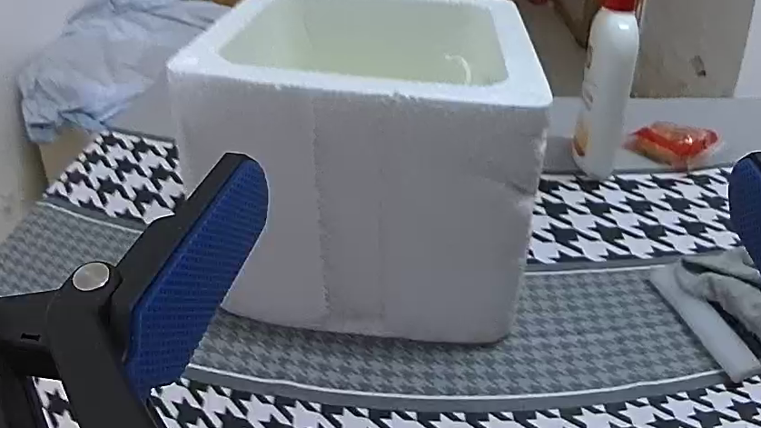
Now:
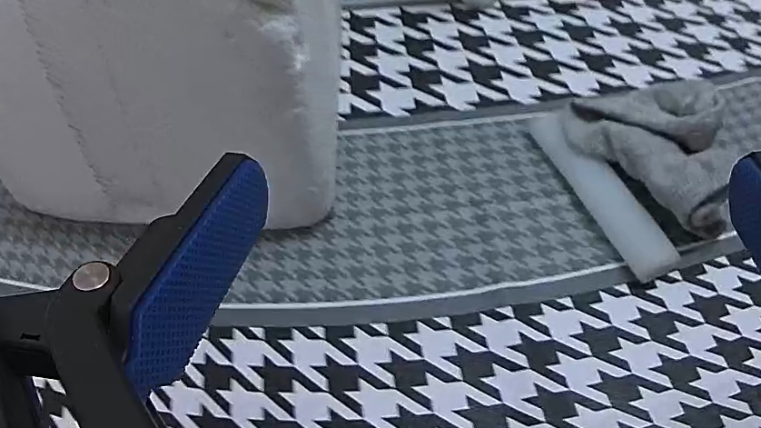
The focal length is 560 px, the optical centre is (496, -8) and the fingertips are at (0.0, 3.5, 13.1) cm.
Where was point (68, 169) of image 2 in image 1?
[300, 288]
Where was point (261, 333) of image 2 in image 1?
[462, 417]
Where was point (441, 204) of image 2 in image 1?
[590, 328]
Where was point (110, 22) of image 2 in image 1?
[398, 190]
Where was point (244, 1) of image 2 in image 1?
[509, 186]
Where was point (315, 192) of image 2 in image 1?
[509, 316]
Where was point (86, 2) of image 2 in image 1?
[379, 173]
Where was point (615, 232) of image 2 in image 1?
[715, 349]
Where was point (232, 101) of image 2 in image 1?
[478, 252]
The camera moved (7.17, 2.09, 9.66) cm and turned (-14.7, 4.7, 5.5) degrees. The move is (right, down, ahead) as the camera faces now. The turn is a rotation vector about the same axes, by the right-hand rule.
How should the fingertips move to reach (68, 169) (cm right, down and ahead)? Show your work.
Same point in image 1: (300, 288)
Lens distortion: too large to triangulate
Depth by eye ~ 18.2 cm
Right of the camera ~ -18.6 cm
Down from the camera ~ 7.7 cm
From the fingertips = (right, down, depth) - fingertips = (-18.6, 7.7, 18.2) - (0.0, 3.5, 13.1) = (-18.6, 4.2, 5.1) cm
Would closing now pinch that exact spot? no
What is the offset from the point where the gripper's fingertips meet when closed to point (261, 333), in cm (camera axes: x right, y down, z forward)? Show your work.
Same point in image 1: (462, 417)
Lens distortion: too large to triangulate
Depth by eye ~ 17.4 cm
Right of the camera ~ -9.1 cm
Down from the camera ~ 13.2 cm
From the fingertips = (right, down, depth) - fingertips = (-9.1, 13.2, 17.4) - (0.0, 3.5, 13.1) = (-9.1, 9.7, 4.3) cm
Would closing now pinch that exact spot? no
